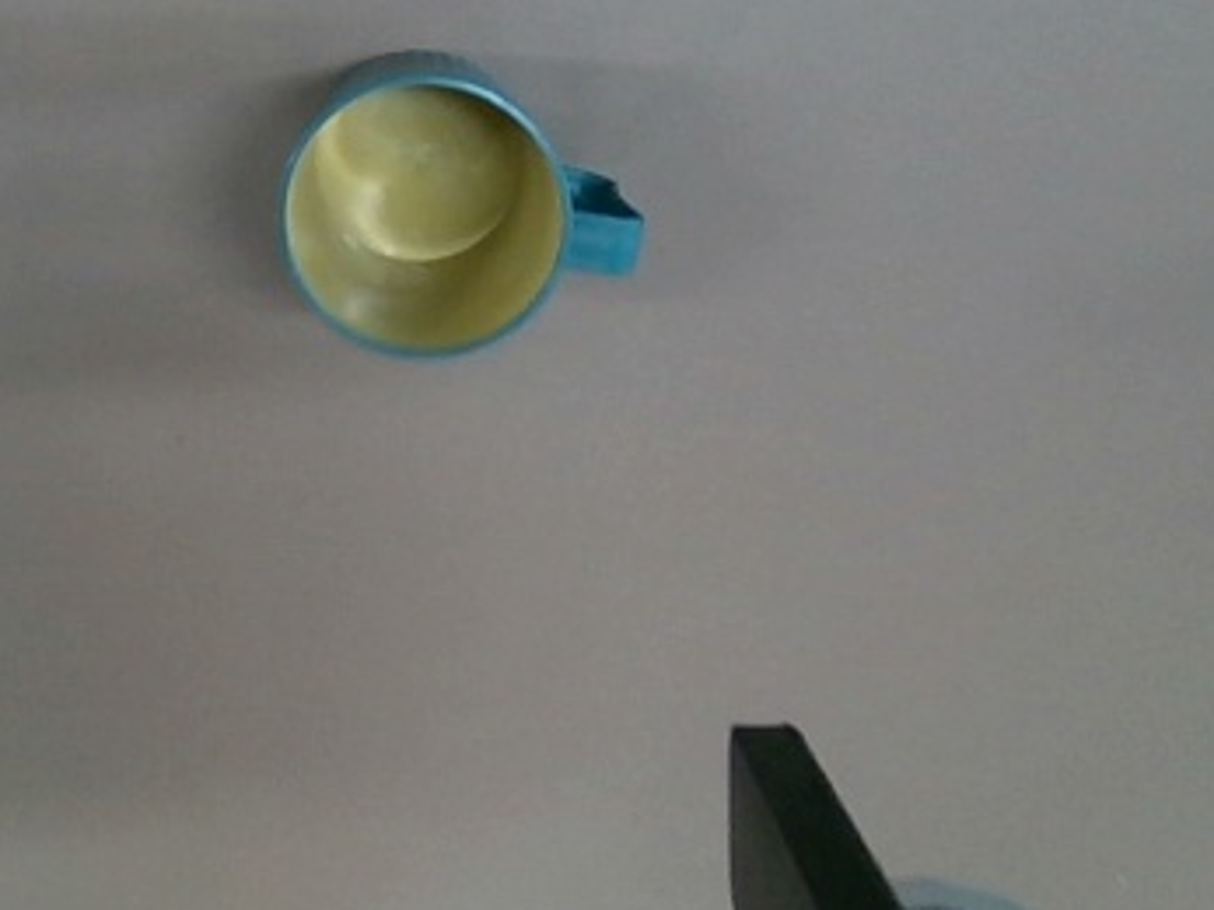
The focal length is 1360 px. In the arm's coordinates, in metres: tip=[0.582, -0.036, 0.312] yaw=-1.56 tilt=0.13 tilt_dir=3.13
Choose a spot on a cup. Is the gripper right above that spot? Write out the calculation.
Cup: pixel (439, 218)
Spot straight below the gripper: (383, 211)
Offset right in the image ~ 0.019 m
Offset up in the image ~ -0.003 m
Image right, in the arm's axes = (cos(yaw), sin(yaw)) = (cos(-1.56), sin(-1.56)) = (0.011, -1.000)
Image up, in the arm's axes = (-sin(yaw), cos(yaw)) = (1.000, 0.011)
Move = offset right * image right + offset up * image up = 0.019 * (0.011, -1.000) + (-0.003) * (1.000, 0.011) = (-0.003, -0.019) m
Target = tip + move = (0.582, -0.036) + (-0.003, -0.019) = (0.579, -0.055) m
Length of the move = sqrt((-0.003)**2 + (-0.019)**2) = 0.019 m
Lined up (within 0.02 m)? 0.019 < 0.02, so yes
